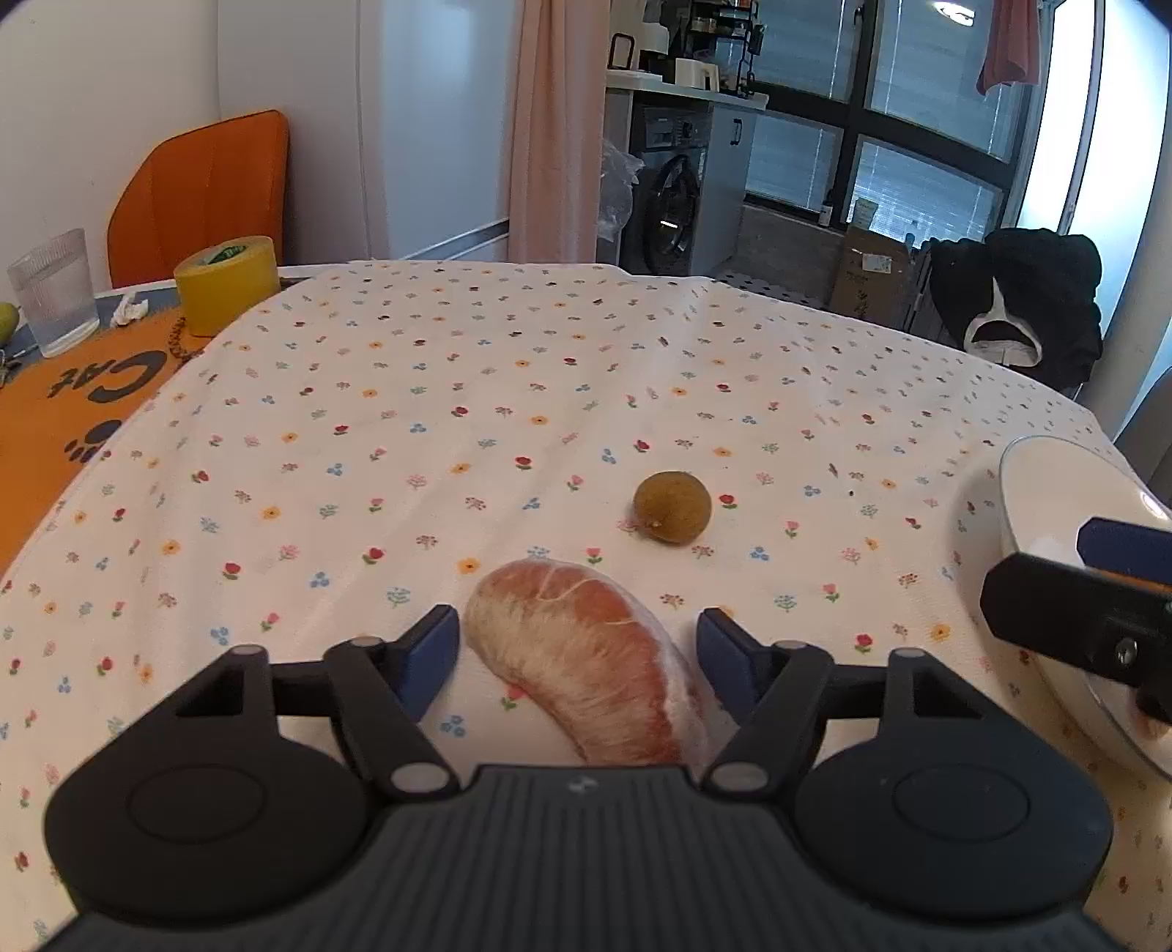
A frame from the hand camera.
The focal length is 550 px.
What's the depth to the yellow tape roll (inches)? Digits only.
Answer: 12
Looking at the picture, what's the actual width of the brownish-green round fruit seen at (673, 504) (inches)? Digits only.
Answer: 1
